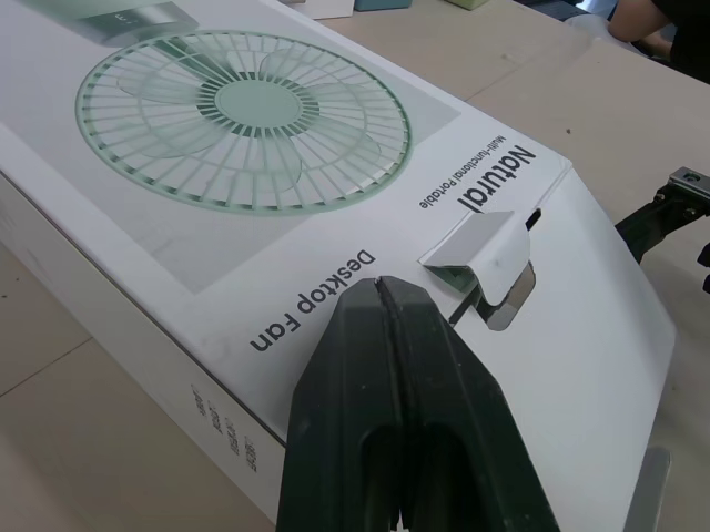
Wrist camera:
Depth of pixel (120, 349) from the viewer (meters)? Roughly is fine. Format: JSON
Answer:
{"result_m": 0.14}
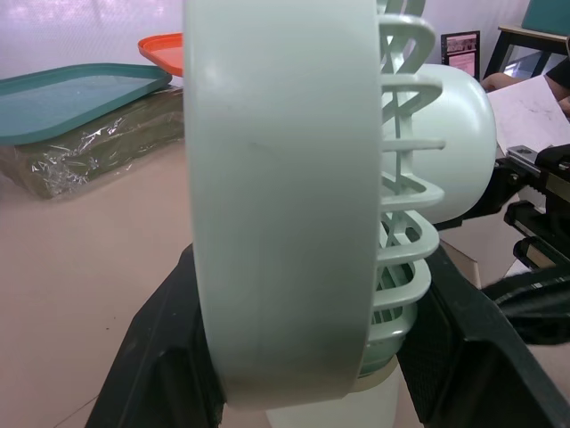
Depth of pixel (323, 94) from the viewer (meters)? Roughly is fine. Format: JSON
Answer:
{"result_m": 0.06}
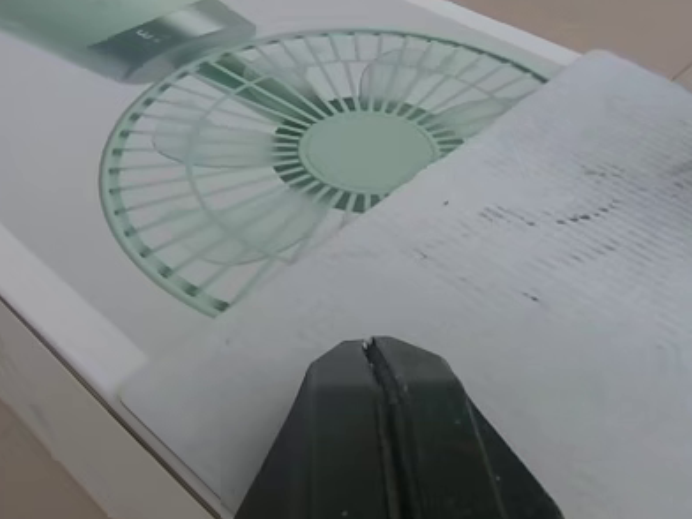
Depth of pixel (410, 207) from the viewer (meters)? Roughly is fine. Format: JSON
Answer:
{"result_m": 0.14}
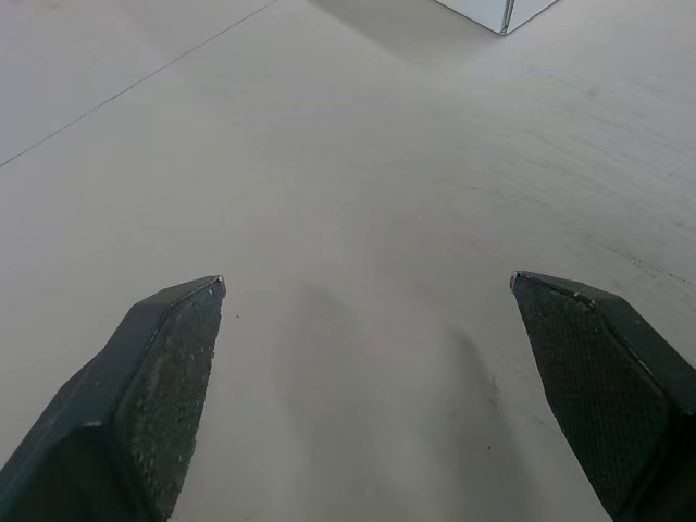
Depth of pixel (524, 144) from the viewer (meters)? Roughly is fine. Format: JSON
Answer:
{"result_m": 0.15}
